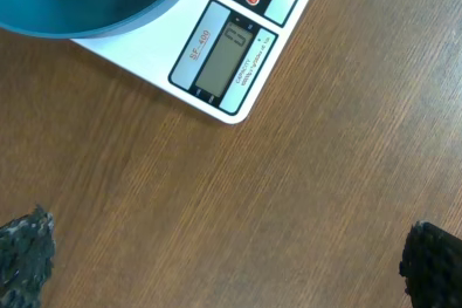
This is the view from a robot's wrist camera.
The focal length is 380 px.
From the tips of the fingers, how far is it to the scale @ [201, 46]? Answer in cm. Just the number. 19.3
